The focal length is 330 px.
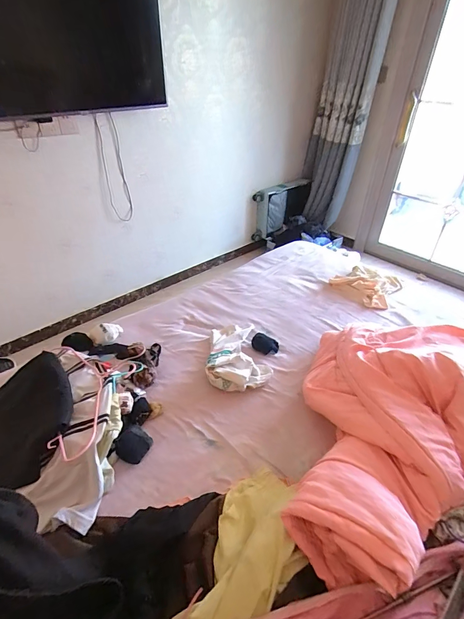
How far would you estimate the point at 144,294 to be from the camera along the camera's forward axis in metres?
2.132

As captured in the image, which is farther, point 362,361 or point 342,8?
point 342,8

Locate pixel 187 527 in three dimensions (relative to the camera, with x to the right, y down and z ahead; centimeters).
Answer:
(-9.3, 45.8, 69.2)

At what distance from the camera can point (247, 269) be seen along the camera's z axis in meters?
1.551

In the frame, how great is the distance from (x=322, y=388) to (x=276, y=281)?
679 millimetres

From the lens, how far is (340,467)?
25.79 inches

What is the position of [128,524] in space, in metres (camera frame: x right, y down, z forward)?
(-0.223, 0.465, 0.712)

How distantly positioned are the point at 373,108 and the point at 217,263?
1.421 m

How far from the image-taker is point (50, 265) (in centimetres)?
173.1

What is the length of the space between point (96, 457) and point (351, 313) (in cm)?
100.2

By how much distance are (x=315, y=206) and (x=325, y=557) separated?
86.75 inches

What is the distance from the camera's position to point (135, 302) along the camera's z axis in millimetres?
2063

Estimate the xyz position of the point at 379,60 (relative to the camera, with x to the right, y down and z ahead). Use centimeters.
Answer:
(81.4, -137.5, 181.8)

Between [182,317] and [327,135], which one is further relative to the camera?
[327,135]

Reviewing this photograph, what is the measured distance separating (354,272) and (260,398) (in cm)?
76.0

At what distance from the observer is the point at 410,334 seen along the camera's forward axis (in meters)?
0.955

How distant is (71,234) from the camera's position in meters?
1.715

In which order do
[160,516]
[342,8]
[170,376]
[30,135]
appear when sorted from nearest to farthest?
[160,516]
[170,376]
[30,135]
[342,8]

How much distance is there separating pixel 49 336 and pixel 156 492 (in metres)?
1.350

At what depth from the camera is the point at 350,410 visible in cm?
78.9

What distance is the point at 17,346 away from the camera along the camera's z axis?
1.715m

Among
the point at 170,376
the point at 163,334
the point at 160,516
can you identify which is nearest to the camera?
the point at 160,516
